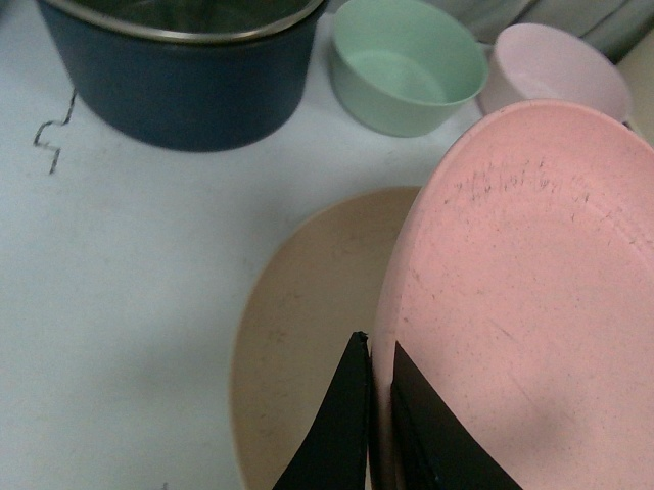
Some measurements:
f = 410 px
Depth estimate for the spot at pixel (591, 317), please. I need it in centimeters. 15.7 centimeters.
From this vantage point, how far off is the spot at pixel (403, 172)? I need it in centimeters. 29.2 centimeters.
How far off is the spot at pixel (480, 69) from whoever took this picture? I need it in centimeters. 29.4 centimeters.
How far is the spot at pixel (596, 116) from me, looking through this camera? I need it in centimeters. 15.6 centimeters.
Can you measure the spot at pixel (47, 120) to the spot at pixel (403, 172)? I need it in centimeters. 23.1 centimeters.
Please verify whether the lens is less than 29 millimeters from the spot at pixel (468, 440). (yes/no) No.
